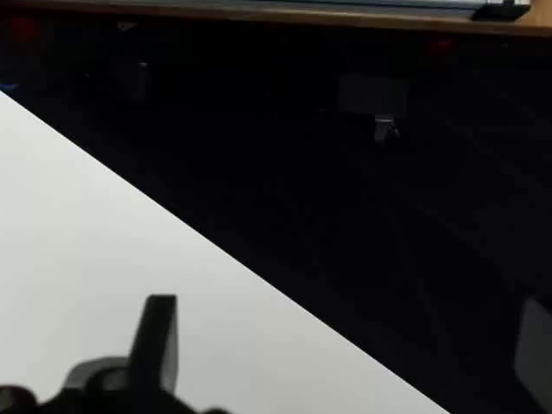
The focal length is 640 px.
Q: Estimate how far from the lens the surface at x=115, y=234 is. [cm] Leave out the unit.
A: 54.7
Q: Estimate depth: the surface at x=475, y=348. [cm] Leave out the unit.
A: 133.3
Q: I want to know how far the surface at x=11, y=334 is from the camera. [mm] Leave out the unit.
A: 542
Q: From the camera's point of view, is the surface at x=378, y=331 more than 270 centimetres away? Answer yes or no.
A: no
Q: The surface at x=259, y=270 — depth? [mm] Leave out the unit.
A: 1325
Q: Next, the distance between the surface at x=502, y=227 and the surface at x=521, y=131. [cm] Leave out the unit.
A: 19.7
